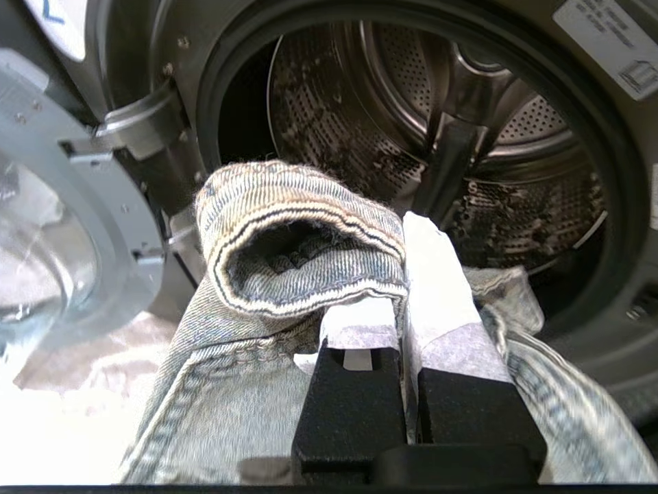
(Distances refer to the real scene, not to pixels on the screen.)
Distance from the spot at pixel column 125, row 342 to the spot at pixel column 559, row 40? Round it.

I get 107cm.

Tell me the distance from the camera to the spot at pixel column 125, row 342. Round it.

Its depth is about 106cm.

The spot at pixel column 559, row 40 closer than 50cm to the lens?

Yes

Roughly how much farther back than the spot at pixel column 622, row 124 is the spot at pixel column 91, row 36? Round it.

My estimate is 8cm.

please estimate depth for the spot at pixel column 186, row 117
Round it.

Roughly 48cm from the viewpoint.

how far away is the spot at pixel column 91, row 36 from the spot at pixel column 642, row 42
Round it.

About 41cm, straight-line.

